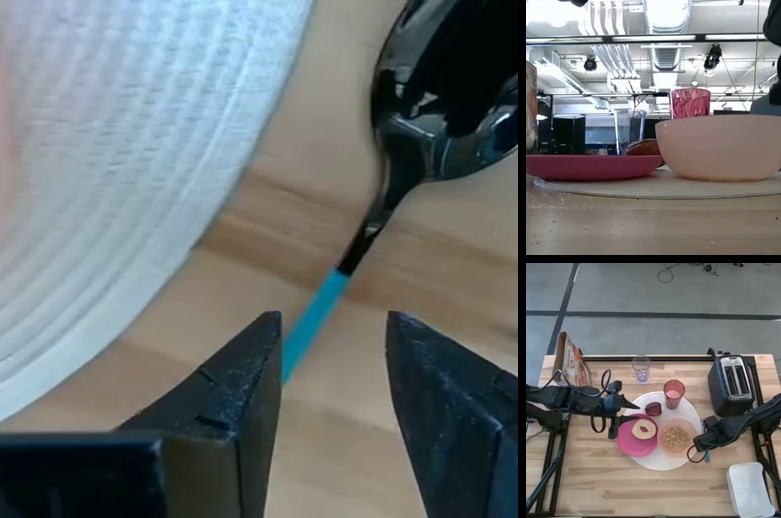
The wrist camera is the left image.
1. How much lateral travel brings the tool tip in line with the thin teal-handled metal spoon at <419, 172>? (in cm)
2 centimeters right to line up with the thin teal-handled metal spoon at <419, 172>.
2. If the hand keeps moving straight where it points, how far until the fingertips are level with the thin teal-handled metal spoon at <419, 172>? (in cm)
Estimated 2 centimeters.
